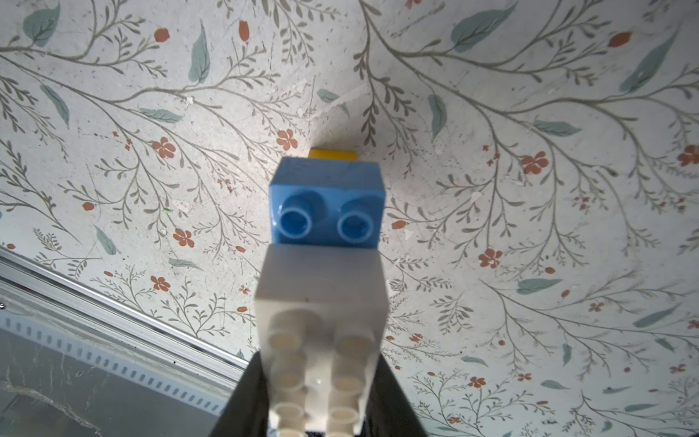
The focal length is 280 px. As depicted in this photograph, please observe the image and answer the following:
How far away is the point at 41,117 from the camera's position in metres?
0.168

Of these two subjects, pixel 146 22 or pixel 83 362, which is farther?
pixel 83 362

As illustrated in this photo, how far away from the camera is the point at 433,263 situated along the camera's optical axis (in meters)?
0.240

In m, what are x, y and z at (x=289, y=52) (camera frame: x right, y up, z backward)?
(-0.036, 0.091, -0.157)

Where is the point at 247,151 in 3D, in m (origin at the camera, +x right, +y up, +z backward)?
(-0.072, 0.044, -0.186)

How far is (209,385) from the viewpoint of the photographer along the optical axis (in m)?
0.331

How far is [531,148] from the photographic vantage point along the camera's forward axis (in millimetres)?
192

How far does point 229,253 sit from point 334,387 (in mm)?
180

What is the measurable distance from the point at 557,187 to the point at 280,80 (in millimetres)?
197

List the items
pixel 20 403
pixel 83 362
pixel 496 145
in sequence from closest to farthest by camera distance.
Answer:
pixel 496 145
pixel 83 362
pixel 20 403

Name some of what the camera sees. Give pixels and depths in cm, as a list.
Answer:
- light blue brick [327,203]: 7.7 cm
- white lego brick [319,305]: 6.5 cm

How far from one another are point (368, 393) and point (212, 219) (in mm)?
180

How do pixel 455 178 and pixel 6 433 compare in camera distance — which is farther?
pixel 6 433

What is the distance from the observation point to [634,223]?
0.223 meters

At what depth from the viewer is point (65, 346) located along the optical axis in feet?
0.961

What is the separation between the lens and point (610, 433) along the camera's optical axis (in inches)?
14.78

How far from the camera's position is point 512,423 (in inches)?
14.50

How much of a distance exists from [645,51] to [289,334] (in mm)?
228
